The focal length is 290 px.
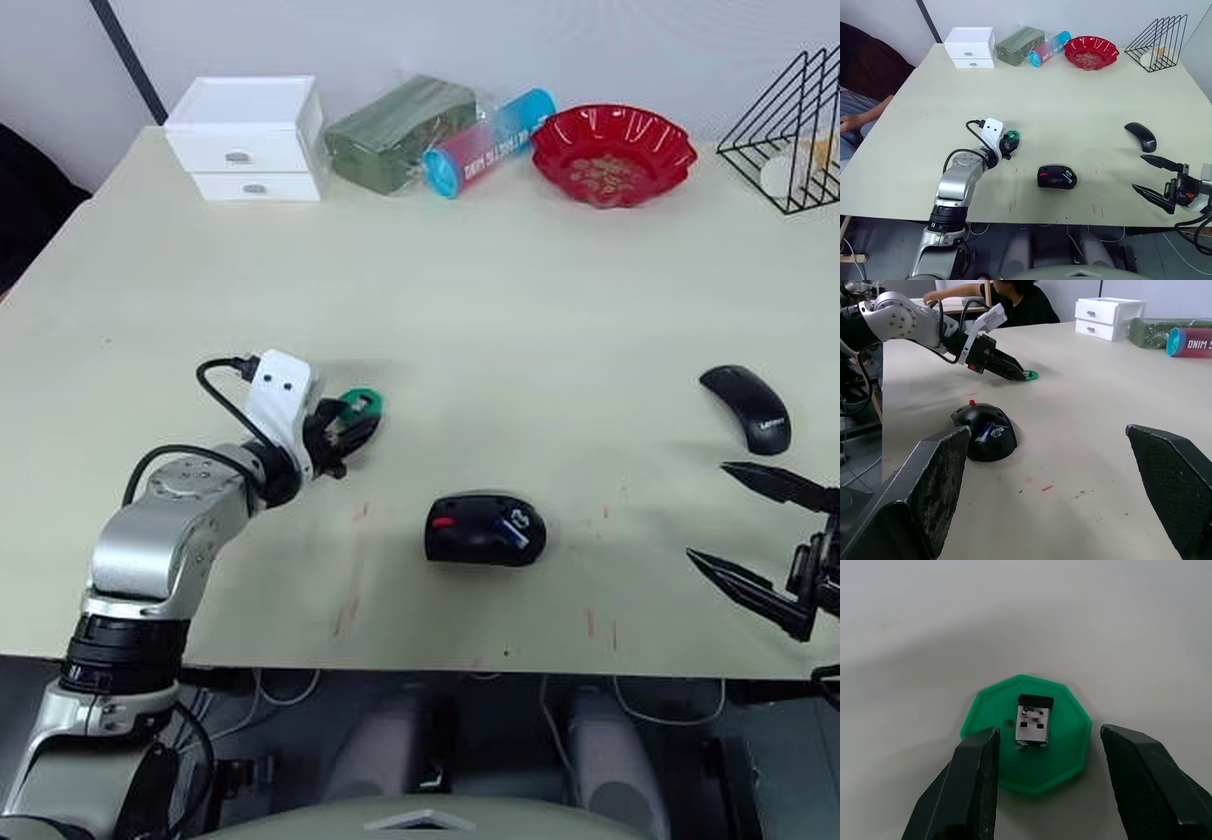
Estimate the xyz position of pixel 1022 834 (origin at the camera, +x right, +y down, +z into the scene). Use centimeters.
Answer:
(-0.1, 4.4, 9.4)

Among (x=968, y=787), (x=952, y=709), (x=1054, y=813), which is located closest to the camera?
(x=968, y=787)

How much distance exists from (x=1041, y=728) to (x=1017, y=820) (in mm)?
33

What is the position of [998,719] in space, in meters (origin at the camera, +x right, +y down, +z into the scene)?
(-0.011, 0.008, 0.115)

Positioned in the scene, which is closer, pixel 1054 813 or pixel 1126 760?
pixel 1126 760

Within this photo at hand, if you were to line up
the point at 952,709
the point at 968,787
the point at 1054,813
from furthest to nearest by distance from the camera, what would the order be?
the point at 952,709 > the point at 1054,813 > the point at 968,787

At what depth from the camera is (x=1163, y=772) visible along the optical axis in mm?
66

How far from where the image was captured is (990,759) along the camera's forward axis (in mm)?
77

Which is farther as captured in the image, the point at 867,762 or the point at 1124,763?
the point at 867,762

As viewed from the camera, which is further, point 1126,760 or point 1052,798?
point 1052,798

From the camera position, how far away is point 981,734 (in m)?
0.083

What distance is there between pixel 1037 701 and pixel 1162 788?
61 mm

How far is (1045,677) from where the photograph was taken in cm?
13.4

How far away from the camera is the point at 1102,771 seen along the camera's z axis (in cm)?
10.5

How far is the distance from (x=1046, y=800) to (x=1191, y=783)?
0.162 feet

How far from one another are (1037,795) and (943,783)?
0.044 m

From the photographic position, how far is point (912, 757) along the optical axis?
11.1 centimetres

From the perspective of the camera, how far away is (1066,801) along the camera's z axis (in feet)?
0.325

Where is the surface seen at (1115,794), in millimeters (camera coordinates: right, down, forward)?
(30, 32, 98)

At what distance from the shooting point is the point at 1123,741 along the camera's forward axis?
0.077m

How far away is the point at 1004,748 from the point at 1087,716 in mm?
35

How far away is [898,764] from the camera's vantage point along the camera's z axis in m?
0.110

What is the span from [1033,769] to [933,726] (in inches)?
1.80
